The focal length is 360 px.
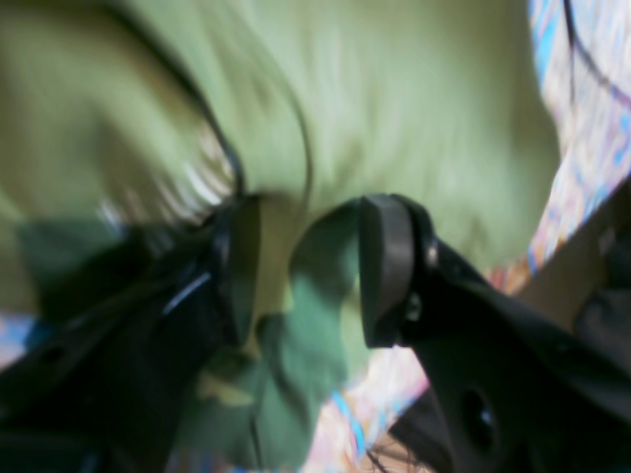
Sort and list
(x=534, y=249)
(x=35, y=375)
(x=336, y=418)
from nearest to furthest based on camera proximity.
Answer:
(x=35, y=375) < (x=336, y=418) < (x=534, y=249)

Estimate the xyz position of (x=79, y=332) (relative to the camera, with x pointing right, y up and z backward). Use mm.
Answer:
(-41, -17, -63)

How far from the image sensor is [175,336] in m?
0.075

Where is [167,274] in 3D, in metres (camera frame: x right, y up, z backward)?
(-0.033, -0.008, -0.080)

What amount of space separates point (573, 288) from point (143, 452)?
2.131m

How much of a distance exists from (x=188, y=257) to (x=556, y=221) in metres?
0.278

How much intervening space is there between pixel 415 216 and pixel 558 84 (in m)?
0.252

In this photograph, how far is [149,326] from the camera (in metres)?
0.067

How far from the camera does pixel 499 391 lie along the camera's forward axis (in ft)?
0.210

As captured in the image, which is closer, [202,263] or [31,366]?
[31,366]

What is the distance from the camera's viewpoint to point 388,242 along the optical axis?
0.087 metres

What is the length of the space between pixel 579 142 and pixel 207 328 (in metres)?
0.316

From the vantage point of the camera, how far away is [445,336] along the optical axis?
3.20 inches

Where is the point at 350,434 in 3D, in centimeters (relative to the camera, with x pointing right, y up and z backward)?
(1.8, -10.3, -18.4)

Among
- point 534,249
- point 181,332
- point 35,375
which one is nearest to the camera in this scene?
point 35,375

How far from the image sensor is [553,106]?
25.9cm

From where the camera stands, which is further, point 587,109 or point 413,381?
point 587,109

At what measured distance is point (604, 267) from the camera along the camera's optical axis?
1.850m

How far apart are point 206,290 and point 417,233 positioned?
0.174ft

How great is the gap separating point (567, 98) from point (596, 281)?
80.57 inches

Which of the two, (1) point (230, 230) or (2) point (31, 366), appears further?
(1) point (230, 230)

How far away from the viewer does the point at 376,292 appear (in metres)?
0.093

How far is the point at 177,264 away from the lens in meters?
0.083
